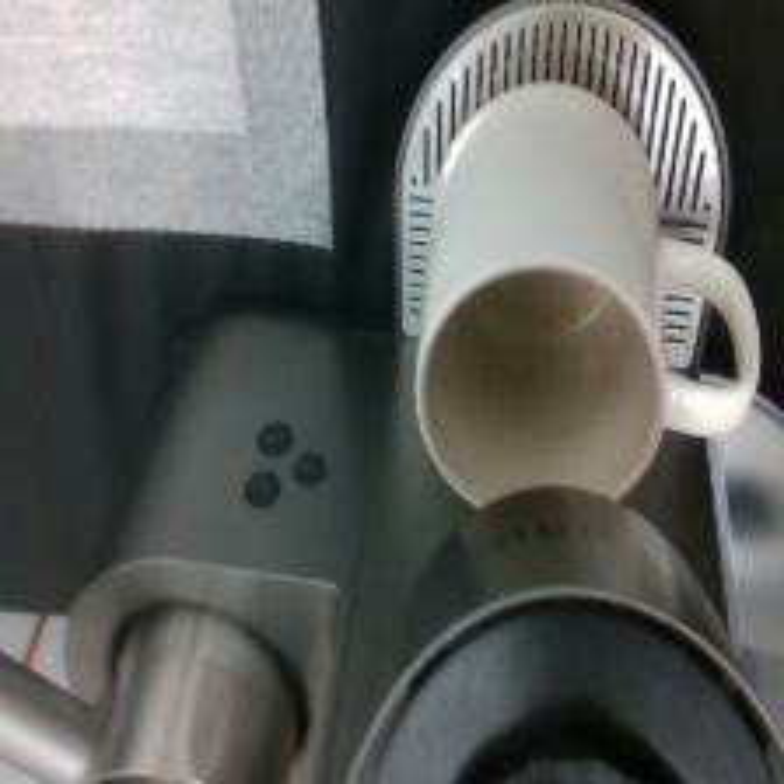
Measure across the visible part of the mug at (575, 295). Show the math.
Actual size ≈ 13.4 cm
Edges: (428, 295), (747, 295)
Size in the image = 747 − 428 = 319 px
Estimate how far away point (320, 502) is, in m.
0.38
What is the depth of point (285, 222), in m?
0.45
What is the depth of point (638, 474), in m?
0.34
